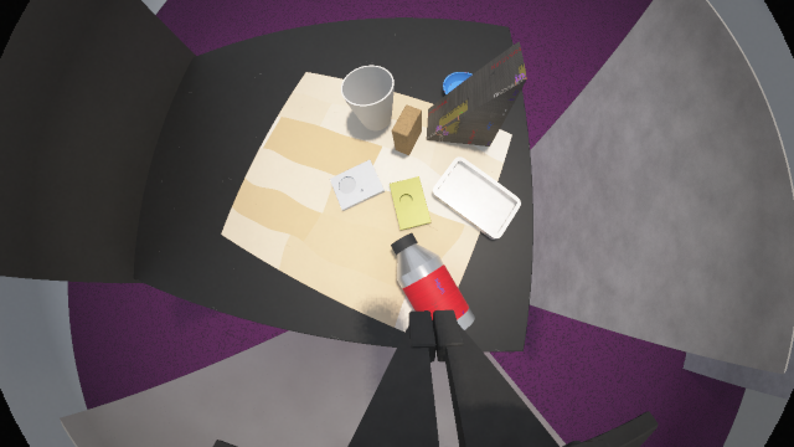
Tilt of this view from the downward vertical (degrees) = 10
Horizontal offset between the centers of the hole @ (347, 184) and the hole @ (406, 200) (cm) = 8.3
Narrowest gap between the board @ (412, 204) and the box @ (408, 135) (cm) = 3.5
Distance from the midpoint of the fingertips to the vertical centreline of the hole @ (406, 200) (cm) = 10.6
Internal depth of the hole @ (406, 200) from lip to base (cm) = 0.6
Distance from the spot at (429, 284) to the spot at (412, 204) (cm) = 11.2
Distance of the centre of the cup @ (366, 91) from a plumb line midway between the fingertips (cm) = 24.2
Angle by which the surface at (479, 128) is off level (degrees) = 90
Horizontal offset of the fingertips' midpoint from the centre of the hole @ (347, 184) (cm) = 16.1
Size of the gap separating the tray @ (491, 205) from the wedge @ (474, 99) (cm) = 2.7
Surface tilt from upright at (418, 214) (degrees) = 90
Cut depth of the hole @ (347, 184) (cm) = 0.3
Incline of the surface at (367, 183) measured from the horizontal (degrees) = 1
